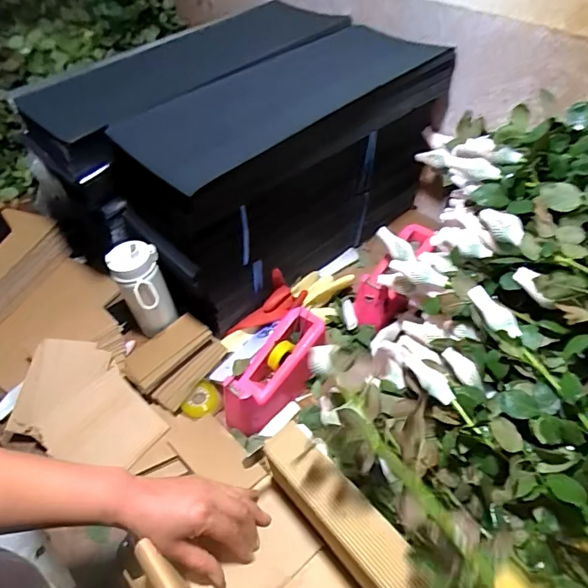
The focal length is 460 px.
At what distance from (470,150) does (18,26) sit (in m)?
1.591

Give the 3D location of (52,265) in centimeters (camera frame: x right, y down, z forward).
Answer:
(-51.8, -6.2, 97.7)

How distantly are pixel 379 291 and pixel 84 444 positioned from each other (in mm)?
524

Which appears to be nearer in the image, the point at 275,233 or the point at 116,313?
the point at 275,233

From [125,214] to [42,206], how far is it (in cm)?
51.3

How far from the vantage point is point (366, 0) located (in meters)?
1.027

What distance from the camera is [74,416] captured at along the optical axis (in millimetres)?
730

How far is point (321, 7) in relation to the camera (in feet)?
3.805

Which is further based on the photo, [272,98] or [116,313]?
[116,313]

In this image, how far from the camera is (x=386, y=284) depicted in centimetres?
74.2

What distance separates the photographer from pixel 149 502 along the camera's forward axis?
476 mm

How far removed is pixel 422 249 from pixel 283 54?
430mm

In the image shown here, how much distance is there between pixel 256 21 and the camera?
90.9 centimetres

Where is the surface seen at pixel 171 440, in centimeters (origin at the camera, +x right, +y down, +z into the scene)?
(-18.7, 22.3, 69.4)

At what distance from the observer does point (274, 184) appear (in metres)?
0.681

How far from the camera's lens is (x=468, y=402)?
0.587 m

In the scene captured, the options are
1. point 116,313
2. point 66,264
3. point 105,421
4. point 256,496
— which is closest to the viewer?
point 256,496

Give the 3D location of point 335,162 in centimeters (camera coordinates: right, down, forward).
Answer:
(6.8, -21.2, 74.6)

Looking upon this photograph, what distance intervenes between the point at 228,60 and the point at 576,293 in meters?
0.693

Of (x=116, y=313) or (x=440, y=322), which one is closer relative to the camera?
(x=440, y=322)

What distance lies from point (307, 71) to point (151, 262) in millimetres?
424

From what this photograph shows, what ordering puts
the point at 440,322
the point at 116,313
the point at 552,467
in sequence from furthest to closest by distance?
the point at 116,313, the point at 440,322, the point at 552,467

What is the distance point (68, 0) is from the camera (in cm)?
162.4
